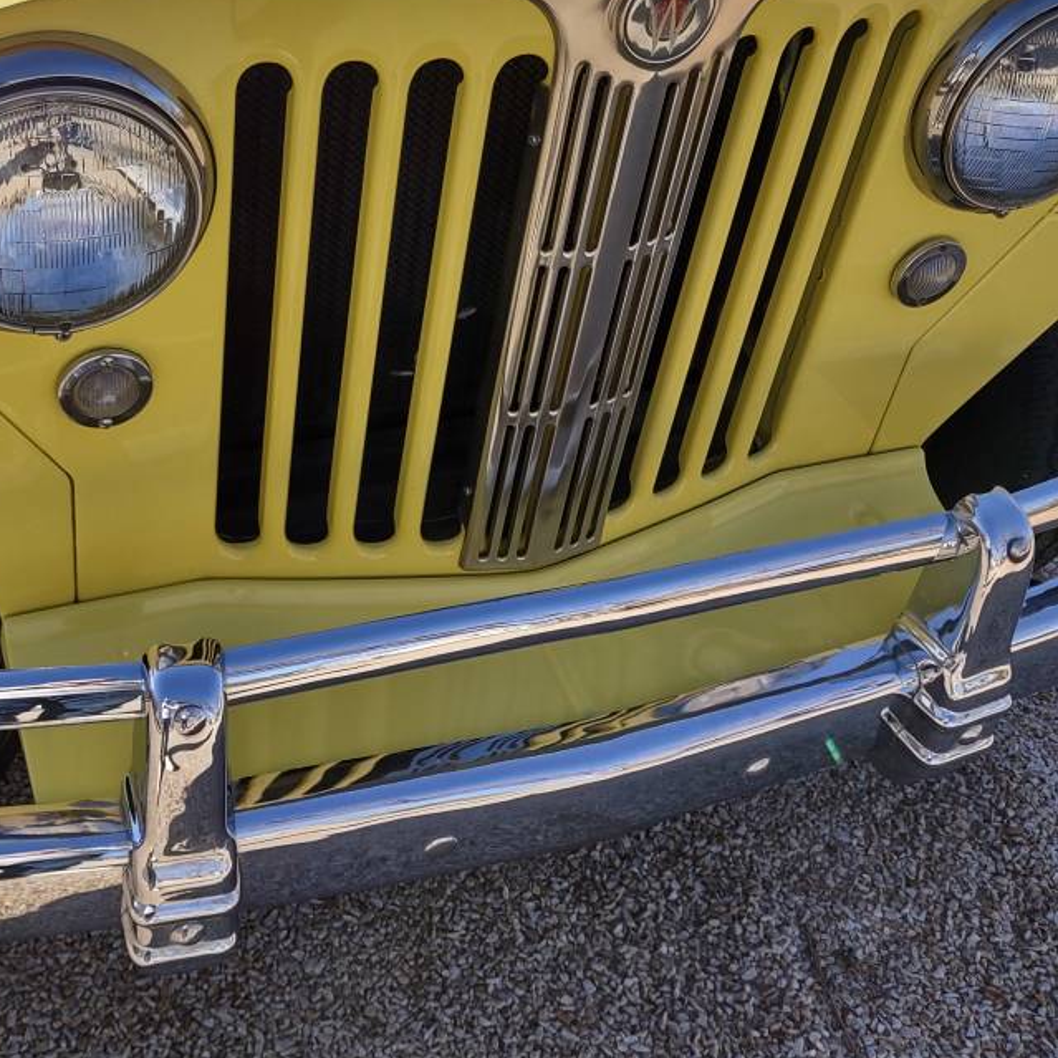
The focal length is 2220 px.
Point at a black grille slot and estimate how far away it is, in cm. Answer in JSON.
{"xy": [404, 292], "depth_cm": 150.1}
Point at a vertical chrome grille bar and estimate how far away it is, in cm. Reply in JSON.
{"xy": [583, 312], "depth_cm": 140.6}
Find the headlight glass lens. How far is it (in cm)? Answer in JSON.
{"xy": [57, 204], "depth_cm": 123.1}
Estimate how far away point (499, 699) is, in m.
1.49
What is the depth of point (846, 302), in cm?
154.2
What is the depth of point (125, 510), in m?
1.42
